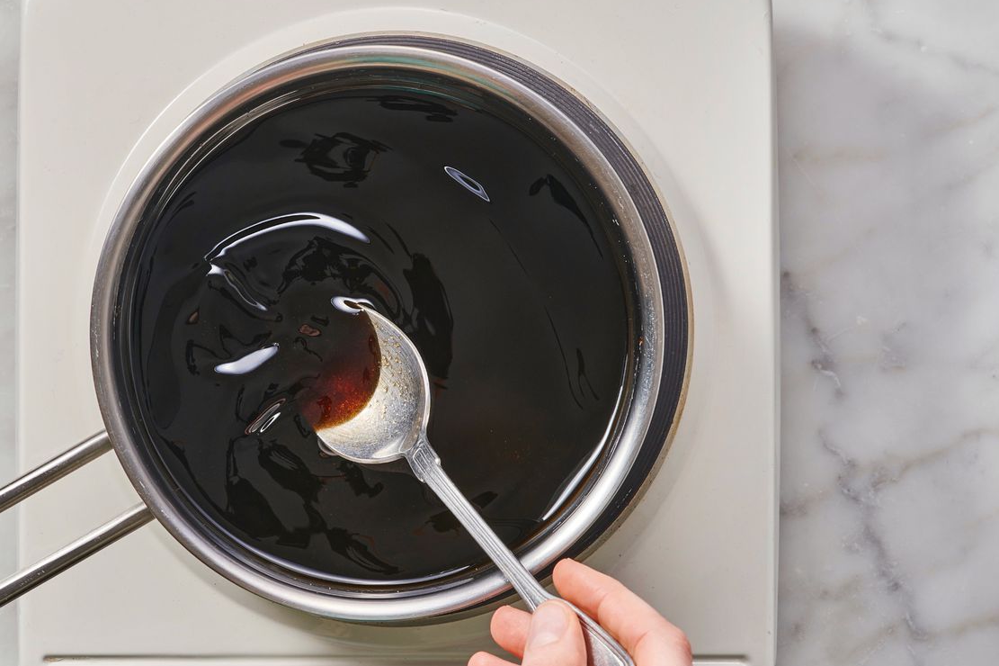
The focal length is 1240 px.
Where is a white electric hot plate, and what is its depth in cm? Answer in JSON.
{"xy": [298, 662], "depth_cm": 44.5}
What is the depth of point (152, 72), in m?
0.443
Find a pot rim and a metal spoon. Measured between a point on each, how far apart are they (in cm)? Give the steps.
Pot rim: pixel (645, 277), depth ≈ 38.6 cm
Metal spoon: pixel (410, 444), depth ≈ 39.8 cm
Offset in the image plane ≈ 9.0 cm
Depth offset = 39.8 − 38.6 = 1.2 cm
Total distance = √(offset in the image plane² + depth offset²) = √(9.0² + 1.2²) = 9.1 cm
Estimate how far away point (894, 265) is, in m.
0.502
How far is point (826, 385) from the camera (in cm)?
50.4
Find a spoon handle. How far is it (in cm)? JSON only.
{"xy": [597, 640], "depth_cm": 37.7}
